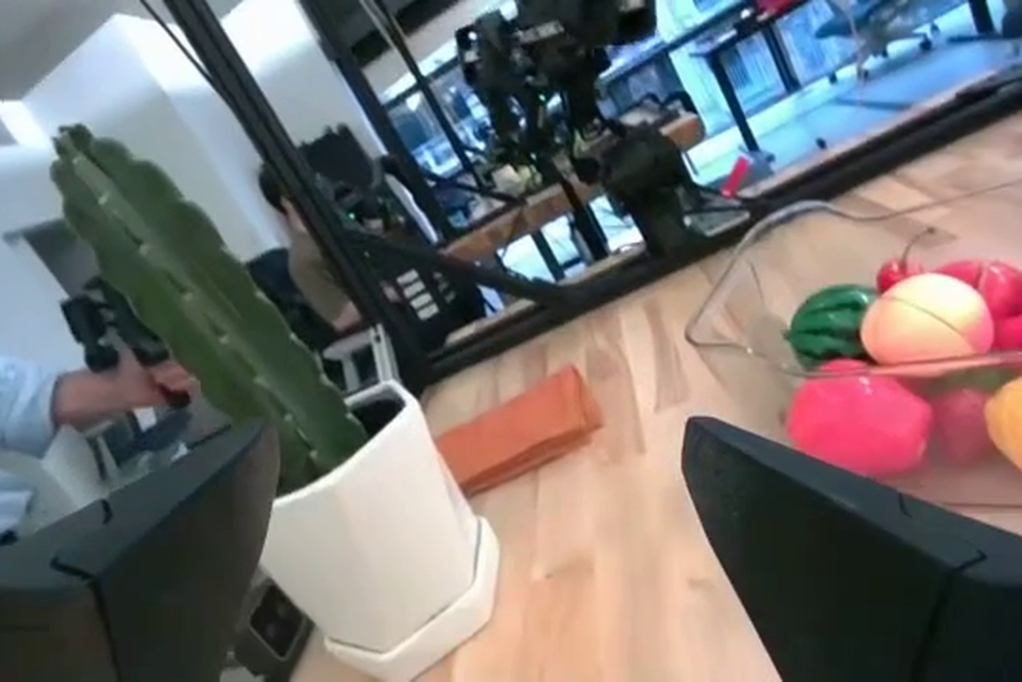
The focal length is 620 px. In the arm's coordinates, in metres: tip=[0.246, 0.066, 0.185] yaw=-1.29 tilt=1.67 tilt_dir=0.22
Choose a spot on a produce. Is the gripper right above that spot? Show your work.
Produce: pixel (856, 415)
Where the gripper would land: below the picture
Gap right in the picture ~ 0.129 m
Gap up in the picture ~ 0.171 m
Picture right, in the arm's axes = (cos(yaw), sin(yaw)) = (cos(-1.29), sin(-1.29)) = (0.277, -0.961)
Picture up, in the arm's axes = (-sin(yaw), cos(yaw)) = (0.961, 0.277)
Move = gap right * picture right + gap up * picture up = 0.129 * (0.277, -0.961) + 0.171 * (0.961, 0.277) = (0.200, -0.077) m
New position = tip + move = (0.246, 0.066) + (0.200, -0.077) = (0.446, -0.011) m
Length of the move = sqrt(0.200**2 + (-0.077)**2) = 0.214 m
Lined up (within 0.02 m)? 0.214 >= 0.02, so no
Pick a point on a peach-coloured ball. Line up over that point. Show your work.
Peach-coloured ball: pixel (928, 323)
Where the gripper would land: below the picture
Gap right in the picture ~ 0.182 m
Gap up in the picture ~ 0.183 m
Picture right, in the arm's axes = (cos(yaw), sin(yaw)) = (cos(-1.29), sin(-1.29)) = (0.277, -0.961)
Picture up, in the arm's axes = (-sin(yaw), cos(yaw)) = (0.961, 0.277)
Move = gap right * picture right + gap up * picture up = 0.182 * (0.277, -0.961) + 0.183 * (0.961, 0.277) = (0.226, -0.124) m
New position = tip + move = (0.246, 0.066) + (0.226, -0.124) = (0.472, -0.058) m
Length of the move = sqrt(0.226**2 + (-0.124)**2) = 0.258 m
Lined up to begin with (within 0.02 m)? 0.258 >= 0.02, so no
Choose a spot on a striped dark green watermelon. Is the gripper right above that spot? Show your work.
Striped dark green watermelon: pixel (828, 321)
Where the gripper would land: below the picture
Gap right in the picture ~ 0.170 m
Gap up in the picture ~ 0.251 m
Picture right, in the arm's axes = (cos(yaw), sin(yaw)) = (cos(-1.29), sin(-1.29)) = (0.277, -0.961)
Picture up, in the arm's axes = (-sin(yaw), cos(yaw)) = (0.961, 0.277)
Move = gap right * picture right + gap up * picture up = 0.170 * (0.277, -0.961) + 0.251 * (0.961, 0.277) = (0.288, -0.094) m
New position = tip + move = (0.246, 0.066) + (0.288, -0.094) = (0.534, -0.028) m
Length of the move = sqrt(0.288**2 + (-0.094)**2) = 0.303 m
Lined up (within 0.02 m)? 0.303 >= 0.02, so no
